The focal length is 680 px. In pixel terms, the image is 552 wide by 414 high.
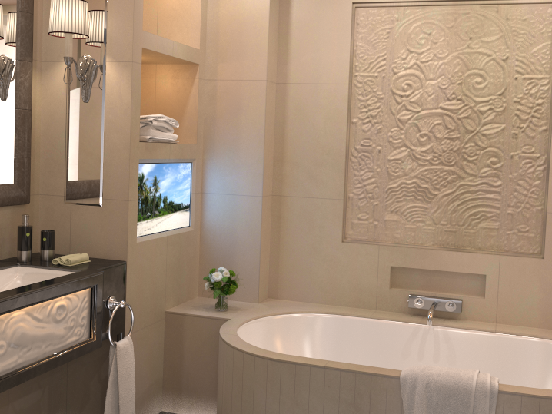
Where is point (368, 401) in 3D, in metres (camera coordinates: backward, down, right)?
(-2.72, 0.77, 0.37)

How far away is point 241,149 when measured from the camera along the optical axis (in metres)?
3.81

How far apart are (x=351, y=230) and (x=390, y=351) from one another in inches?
27.5

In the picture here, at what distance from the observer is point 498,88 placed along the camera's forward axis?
3.49 m

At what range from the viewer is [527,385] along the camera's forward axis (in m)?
3.29

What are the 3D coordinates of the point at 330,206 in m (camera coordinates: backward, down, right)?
(-3.81, 0.00, 0.30)

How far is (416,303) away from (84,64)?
2051mm

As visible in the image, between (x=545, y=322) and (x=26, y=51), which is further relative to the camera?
(x=545, y=322)

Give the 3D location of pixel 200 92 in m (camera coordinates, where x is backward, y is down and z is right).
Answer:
(-3.81, -0.64, -0.42)

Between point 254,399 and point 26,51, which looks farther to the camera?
point 26,51

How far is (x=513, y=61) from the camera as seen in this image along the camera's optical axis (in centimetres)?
345

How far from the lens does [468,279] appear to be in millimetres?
3621

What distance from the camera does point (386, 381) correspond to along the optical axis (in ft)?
8.82

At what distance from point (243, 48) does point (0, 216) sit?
60.5 inches

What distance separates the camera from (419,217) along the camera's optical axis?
367cm

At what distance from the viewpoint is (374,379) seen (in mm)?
2703

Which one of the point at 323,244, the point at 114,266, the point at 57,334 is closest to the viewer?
the point at 57,334

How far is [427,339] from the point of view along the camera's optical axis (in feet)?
11.5

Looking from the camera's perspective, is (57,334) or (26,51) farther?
(26,51)

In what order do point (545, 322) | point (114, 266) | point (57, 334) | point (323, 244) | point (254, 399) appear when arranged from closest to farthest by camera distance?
1. point (57, 334)
2. point (254, 399)
3. point (114, 266)
4. point (545, 322)
5. point (323, 244)

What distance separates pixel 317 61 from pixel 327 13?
0.87ft

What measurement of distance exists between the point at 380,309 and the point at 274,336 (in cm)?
62

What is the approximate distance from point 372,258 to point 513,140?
976 mm
